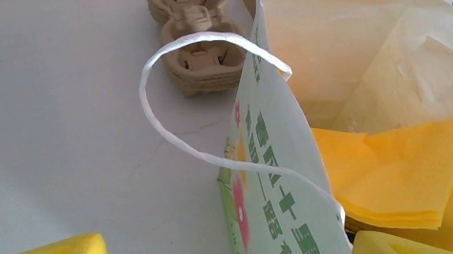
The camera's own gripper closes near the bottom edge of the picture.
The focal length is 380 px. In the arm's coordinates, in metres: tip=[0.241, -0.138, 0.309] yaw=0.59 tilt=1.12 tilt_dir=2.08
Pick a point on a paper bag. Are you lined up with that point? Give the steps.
Paper bag: pixel (285, 199)
Spot straight below the gripper: below the image
Error right in the image ~ 0.044 m
Error up in the image ~ 0.055 m
Image right, in the arm's axes = (cos(yaw), sin(yaw)) = (cos(0.59), sin(0.59)) = (0.831, 0.556)
Image up, in the arm's axes = (-sin(yaw), cos(yaw)) = (-0.556, 0.831)
Move = error right * image right + error up * image up = 0.044 * (0.831, 0.556) + 0.055 * (-0.556, 0.831) = (0.006, 0.070) m
Target = tip + move = (0.241, -0.138) + (0.006, 0.070) = (0.247, -0.068) m
Distance to move = sqrt(0.006**2 + 0.070**2) = 0.070 m
Lined up (within 0.02 m)? 0.070 >= 0.02, so no
